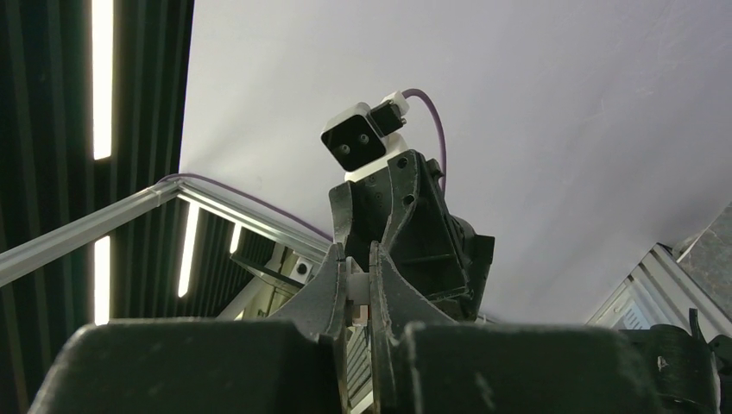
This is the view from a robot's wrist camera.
[request] Camera distance of pixel (x=97, y=128)? Give it in metres.
[reply] 1.97m
[request] Of the two, pixel (x=226, y=273) and pixel (x=78, y=201), which one is farther back?
[reply] pixel (x=226, y=273)
[request] Report the depth value at pixel (x=80, y=167). Give it in metres.
[reply] 1.99m
[request] Which sits in front relative to the camera, pixel (x=321, y=90) or pixel (x=232, y=197)?
[reply] pixel (x=321, y=90)
[request] Please report the distance between the lens and pixel (x=322, y=30). Give it in metres.
[reply] 0.64m
[request] Estimate the distance that separates pixel (x=78, y=201) and pixel (x=321, y=90). Give it in metres.
[reply] 2.06m
[request] Please compute the straight-line distance between pixel (x=322, y=30) and pixel (x=226, y=273). Give it in metres.
[reply] 4.05m
